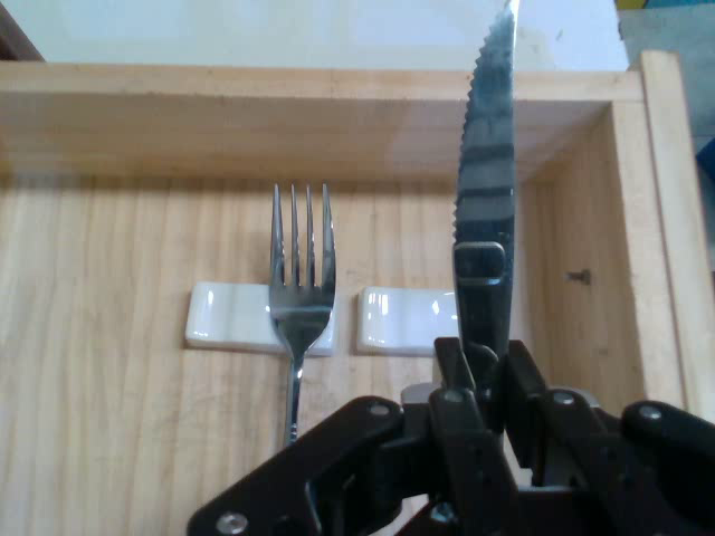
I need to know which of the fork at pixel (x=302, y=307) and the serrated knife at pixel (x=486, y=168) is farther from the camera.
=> the fork
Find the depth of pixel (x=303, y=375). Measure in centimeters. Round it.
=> 34 cm
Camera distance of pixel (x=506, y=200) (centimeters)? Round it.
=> 17 cm
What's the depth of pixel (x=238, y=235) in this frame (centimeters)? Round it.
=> 36 cm
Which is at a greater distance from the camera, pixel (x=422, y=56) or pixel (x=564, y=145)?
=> pixel (x=422, y=56)
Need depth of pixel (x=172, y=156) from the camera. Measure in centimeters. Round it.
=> 34 cm
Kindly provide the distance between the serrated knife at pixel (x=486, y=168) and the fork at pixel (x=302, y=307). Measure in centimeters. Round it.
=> 17 cm
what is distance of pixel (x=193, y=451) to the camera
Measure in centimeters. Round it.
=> 33 cm
